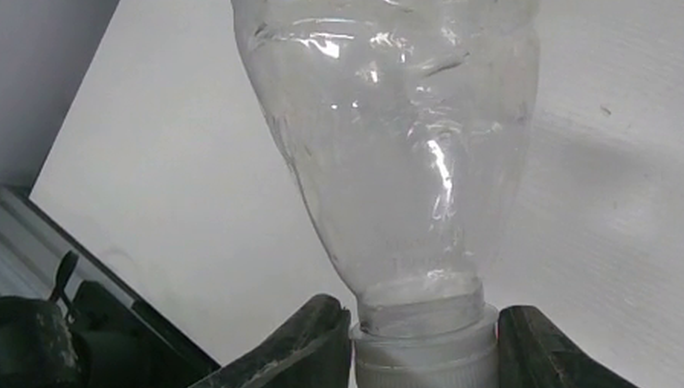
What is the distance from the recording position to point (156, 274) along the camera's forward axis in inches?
23.76

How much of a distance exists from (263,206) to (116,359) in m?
0.169

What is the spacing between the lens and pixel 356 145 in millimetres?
118

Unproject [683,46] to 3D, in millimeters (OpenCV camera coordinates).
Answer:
(210, -91, 384)

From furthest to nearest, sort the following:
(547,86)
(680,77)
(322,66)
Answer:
(547,86) > (680,77) > (322,66)

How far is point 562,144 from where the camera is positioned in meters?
0.416

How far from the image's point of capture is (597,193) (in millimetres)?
397

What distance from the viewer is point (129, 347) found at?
567 mm

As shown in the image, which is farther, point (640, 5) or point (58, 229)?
point (58, 229)

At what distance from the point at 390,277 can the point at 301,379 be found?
0.113ft

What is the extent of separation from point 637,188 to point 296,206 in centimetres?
26.0

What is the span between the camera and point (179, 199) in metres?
0.605

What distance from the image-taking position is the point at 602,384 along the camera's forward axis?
0.089 meters

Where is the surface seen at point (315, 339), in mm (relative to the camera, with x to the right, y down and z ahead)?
(-4, 25, 112)

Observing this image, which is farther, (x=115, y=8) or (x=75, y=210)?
(x=115, y=8)

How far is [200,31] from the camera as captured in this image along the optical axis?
631mm

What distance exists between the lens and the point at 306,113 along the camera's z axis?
0.392ft

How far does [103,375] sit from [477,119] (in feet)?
1.604

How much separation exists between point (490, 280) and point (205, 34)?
35.9cm

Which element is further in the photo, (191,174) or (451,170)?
(191,174)

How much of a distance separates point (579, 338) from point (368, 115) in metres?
0.321

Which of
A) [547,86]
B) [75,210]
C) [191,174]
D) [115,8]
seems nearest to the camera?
[547,86]

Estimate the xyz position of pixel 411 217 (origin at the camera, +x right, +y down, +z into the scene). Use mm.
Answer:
(13, 4, 122)
